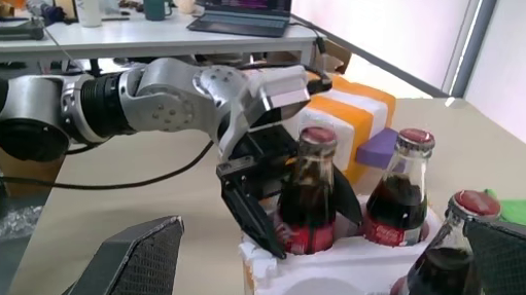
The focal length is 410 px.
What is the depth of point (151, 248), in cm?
8.2
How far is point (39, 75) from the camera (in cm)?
40.0
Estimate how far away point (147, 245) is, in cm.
8.0
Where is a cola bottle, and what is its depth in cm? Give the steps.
Location: (395, 213)
Opposite edges: (391, 245), (408, 129)
Size in pixels = sqrt((408 - 391)^2 + (245 - 129)^2) = 117 px
True size ≈ 9.3 cm
Depth = focal length * true size / size in pixels = 410 * 9.3 / 117 = 32.6 cm
